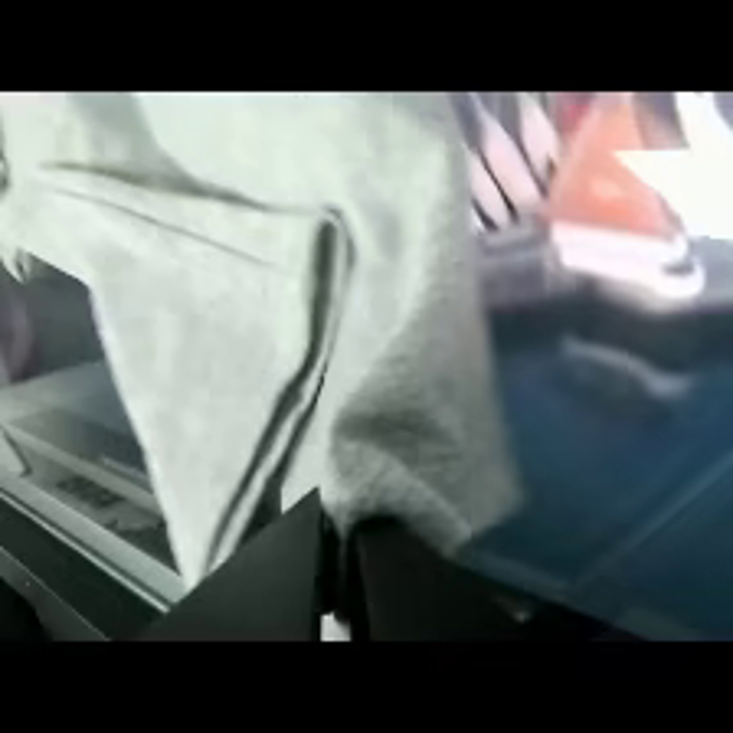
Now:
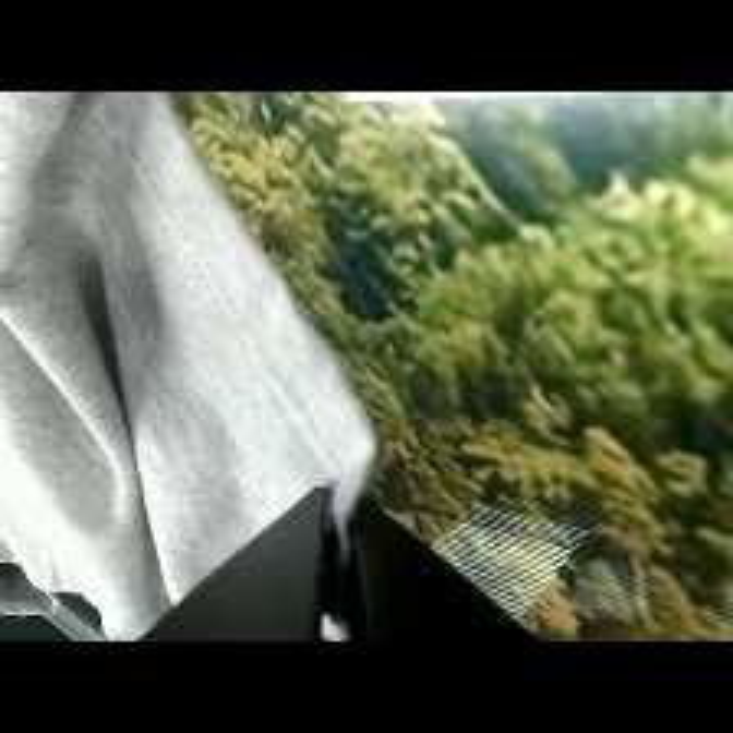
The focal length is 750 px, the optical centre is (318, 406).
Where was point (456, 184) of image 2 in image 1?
out of view
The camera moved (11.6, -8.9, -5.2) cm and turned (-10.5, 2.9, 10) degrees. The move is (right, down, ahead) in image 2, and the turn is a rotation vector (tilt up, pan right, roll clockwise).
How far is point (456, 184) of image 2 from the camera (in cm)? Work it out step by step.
Match in image 1: out of view, so can't triangulate
Depth ≈ 8.8 cm
